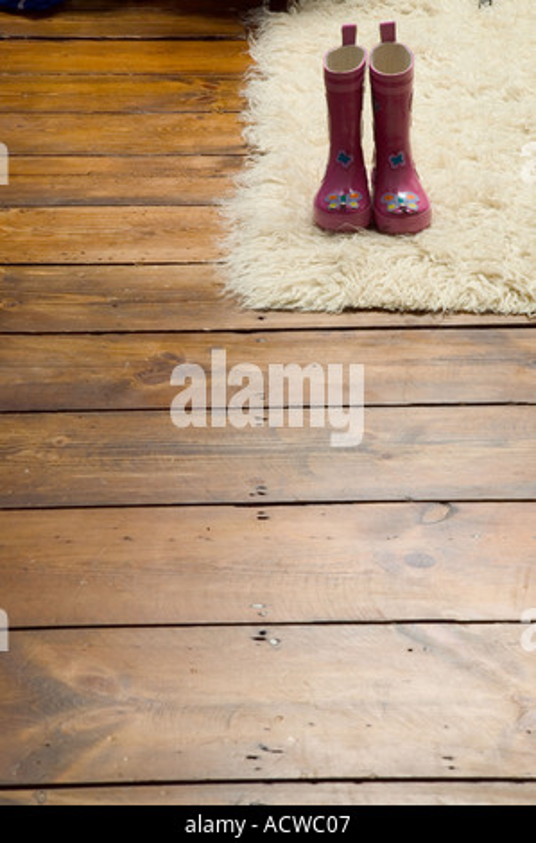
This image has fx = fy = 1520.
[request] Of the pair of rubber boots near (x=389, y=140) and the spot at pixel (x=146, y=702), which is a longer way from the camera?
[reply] pair of rubber boots near (x=389, y=140)
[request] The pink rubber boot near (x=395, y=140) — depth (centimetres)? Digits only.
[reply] 174.8
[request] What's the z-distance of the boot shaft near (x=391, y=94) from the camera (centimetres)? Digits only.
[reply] 171.5
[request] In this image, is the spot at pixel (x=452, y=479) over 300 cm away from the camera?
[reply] no
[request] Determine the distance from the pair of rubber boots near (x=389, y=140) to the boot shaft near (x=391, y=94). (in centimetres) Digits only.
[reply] 5.7
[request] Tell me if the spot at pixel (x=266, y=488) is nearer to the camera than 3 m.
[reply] yes
